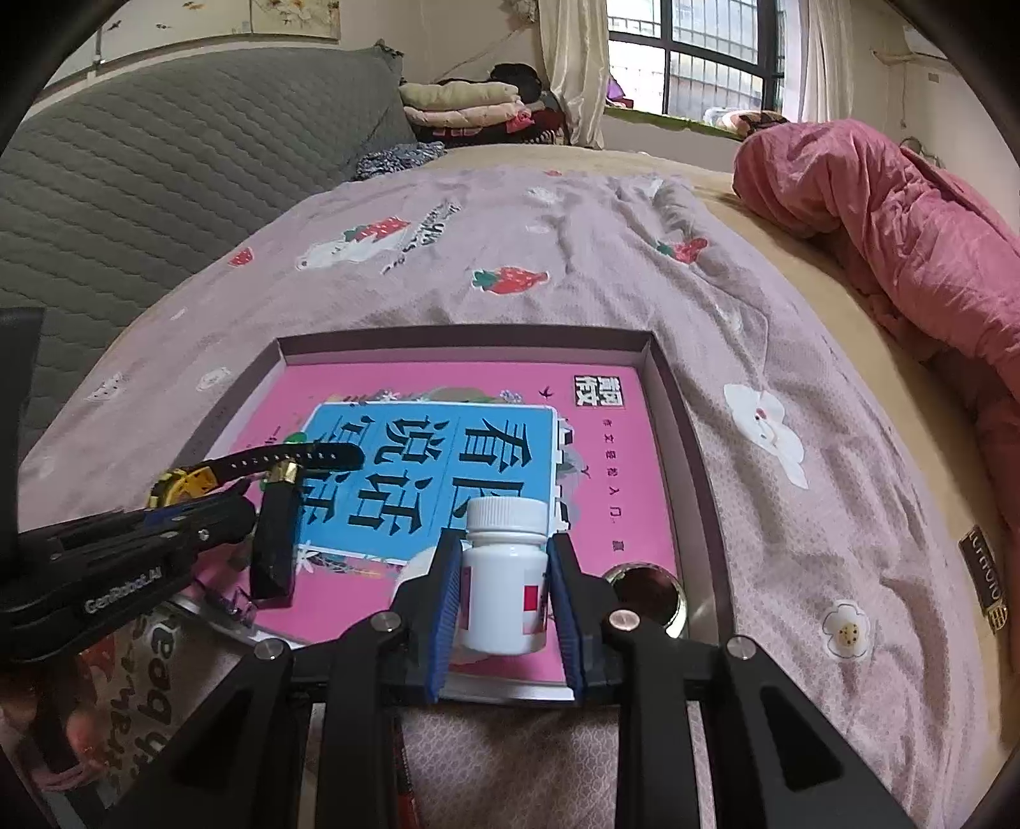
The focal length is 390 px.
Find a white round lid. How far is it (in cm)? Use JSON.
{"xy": [490, 513], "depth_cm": 11.0}
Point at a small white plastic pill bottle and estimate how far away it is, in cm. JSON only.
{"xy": [504, 594], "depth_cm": 10.1}
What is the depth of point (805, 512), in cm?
16.7
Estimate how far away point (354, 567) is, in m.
0.170
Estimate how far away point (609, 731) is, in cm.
11.6
